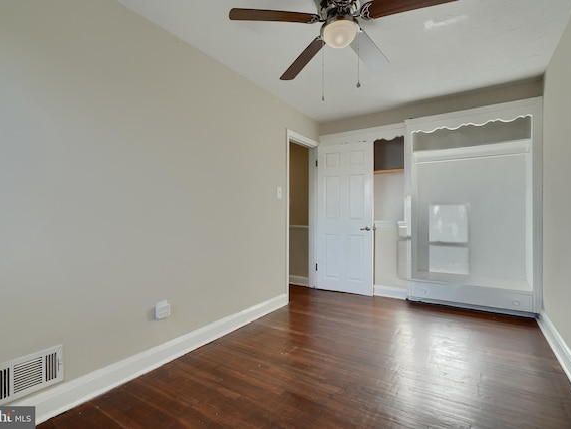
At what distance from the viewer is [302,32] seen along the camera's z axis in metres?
2.19

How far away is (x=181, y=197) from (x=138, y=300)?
0.81 metres

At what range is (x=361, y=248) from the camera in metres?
3.99

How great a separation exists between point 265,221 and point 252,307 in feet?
3.04

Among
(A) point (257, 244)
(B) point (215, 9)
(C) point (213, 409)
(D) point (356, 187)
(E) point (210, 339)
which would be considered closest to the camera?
(C) point (213, 409)

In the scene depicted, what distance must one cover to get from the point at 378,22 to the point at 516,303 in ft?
10.2

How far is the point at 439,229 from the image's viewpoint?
12.7 feet

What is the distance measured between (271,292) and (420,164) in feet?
8.57

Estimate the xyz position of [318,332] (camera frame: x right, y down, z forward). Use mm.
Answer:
(312, 1100, 2732)

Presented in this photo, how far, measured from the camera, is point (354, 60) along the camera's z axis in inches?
101

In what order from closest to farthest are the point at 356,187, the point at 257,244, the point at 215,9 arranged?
the point at 215,9
the point at 257,244
the point at 356,187

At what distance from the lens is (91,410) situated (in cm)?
163

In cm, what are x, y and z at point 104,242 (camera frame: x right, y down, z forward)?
(-113, 18, 184)

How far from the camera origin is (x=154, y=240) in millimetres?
2113

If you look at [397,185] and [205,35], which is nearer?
[205,35]

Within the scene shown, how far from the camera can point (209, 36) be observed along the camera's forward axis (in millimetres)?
2264

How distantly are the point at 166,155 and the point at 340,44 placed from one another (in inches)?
55.9

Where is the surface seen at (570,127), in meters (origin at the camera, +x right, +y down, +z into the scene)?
(2.05, -0.63, 2.09)

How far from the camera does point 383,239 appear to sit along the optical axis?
13.0 ft

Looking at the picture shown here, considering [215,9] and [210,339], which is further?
[210,339]

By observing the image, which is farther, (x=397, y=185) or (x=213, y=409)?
(x=397, y=185)

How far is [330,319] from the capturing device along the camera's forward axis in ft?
10.0

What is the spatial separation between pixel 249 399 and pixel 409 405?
92 cm
